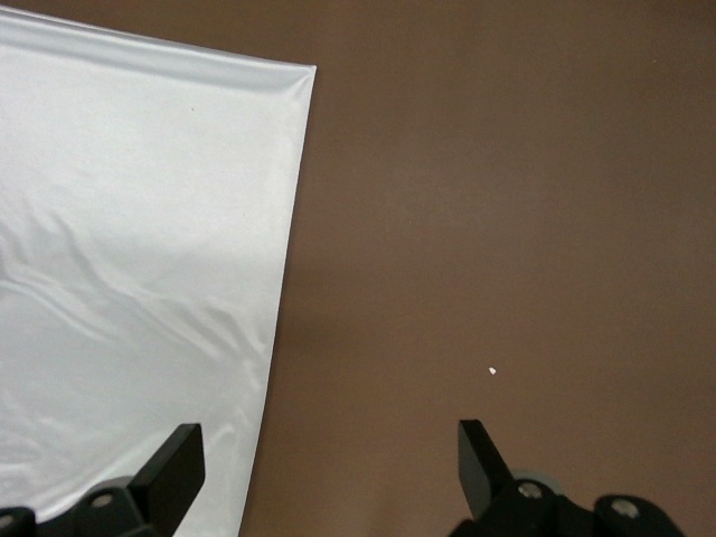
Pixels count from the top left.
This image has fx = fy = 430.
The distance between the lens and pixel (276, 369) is 58.9 centimeters.
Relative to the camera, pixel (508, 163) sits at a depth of 56.4 centimeters.
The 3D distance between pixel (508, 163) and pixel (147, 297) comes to 51.0 centimeters.
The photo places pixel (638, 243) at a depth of 57.5 centimeters.
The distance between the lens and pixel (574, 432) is 60.0 centimeters.
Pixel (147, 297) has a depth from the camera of 57.7 centimeters.
